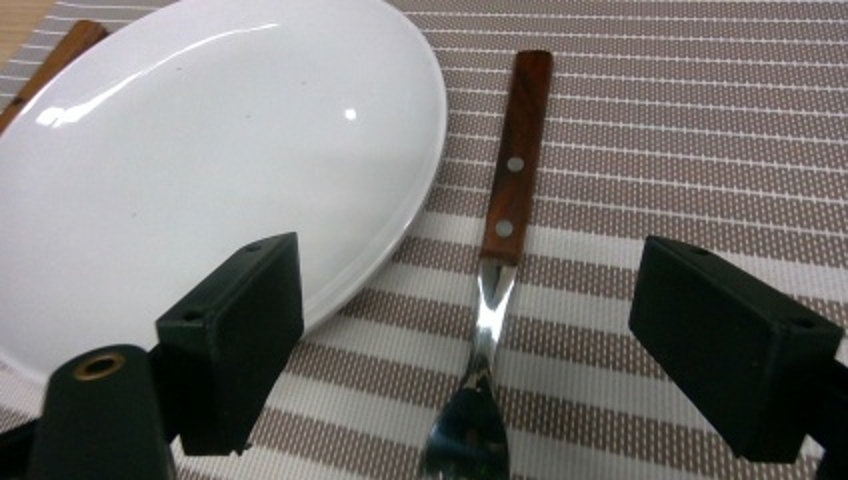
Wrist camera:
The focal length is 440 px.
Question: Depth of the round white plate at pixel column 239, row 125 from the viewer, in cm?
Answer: Looks like 19.8 cm.

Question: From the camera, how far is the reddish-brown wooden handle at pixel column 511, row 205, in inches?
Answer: The camera is 6.0 in from the reddish-brown wooden handle at pixel column 511, row 205.

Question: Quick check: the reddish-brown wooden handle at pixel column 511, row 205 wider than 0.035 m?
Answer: No

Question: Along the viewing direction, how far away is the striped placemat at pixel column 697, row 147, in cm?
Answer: 16.1 cm, roughly.

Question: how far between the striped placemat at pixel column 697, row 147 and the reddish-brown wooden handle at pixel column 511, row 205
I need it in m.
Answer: Around 0.076 m.

